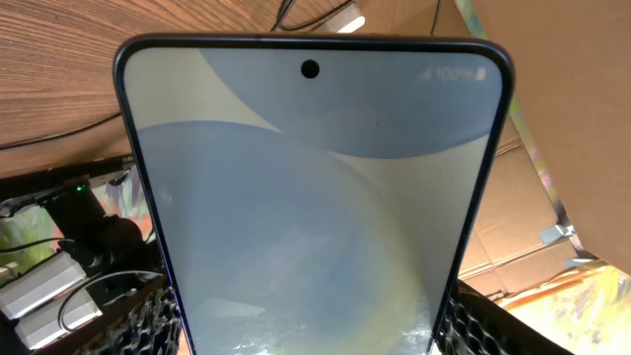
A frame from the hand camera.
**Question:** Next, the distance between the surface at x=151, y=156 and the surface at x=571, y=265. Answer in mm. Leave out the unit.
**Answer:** 1209

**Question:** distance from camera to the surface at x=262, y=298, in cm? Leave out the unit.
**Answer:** 8.6

